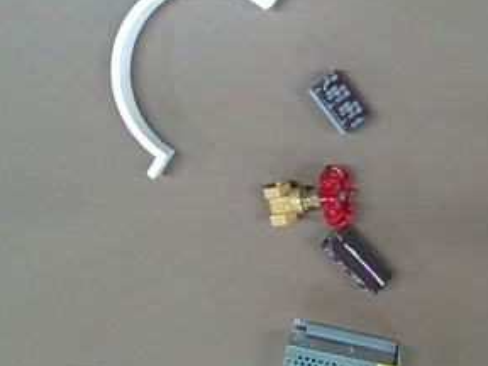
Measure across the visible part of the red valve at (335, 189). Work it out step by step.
Actual size ≈ 5.1 cm
Edge pixels: (333, 164), (339, 227)
Size in pixels = √((339 - 333)² + (227 - 164)²) = 63 px
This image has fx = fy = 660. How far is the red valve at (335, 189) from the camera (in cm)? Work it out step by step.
Distance = focal length · actual size / size in pixels = 660 · 5.1 / 63 = 53.4 cm
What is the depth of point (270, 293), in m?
0.60
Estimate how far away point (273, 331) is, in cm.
60.5
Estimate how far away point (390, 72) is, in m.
0.55
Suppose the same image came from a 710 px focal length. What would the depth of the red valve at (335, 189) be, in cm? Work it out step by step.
Distance = focal length · actual size / size in pixels = 710 · 5.1 / 63 = 57.5 cm
